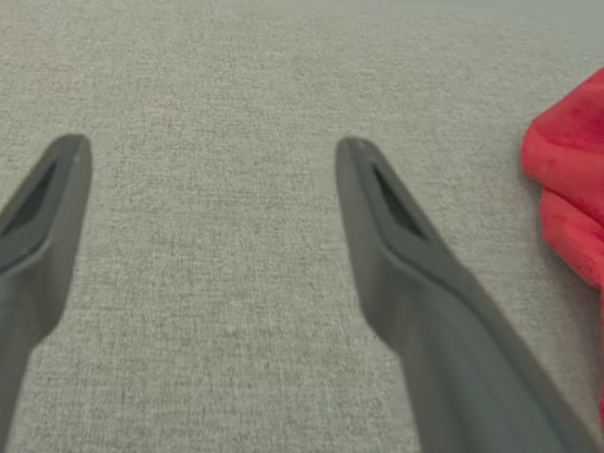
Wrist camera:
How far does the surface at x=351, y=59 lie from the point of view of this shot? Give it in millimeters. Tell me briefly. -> The z-distance from the camera to the surface at x=351, y=59 is 346mm.
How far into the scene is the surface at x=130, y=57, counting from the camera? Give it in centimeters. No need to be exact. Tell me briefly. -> Relative to the camera, the surface at x=130, y=57 sits at a depth of 31cm.
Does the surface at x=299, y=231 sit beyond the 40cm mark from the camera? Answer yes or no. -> No.
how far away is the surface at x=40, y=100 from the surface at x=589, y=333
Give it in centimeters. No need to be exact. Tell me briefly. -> Measured in 3D, the distance from the surface at x=589, y=333 to the surface at x=40, y=100 is 24cm.
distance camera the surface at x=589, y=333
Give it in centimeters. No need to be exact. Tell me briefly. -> Looking through the camera, the surface at x=589, y=333 is about 24cm away.
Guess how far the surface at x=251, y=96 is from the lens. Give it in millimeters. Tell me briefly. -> Along the camera's viewing axis, the surface at x=251, y=96 is 300mm out.
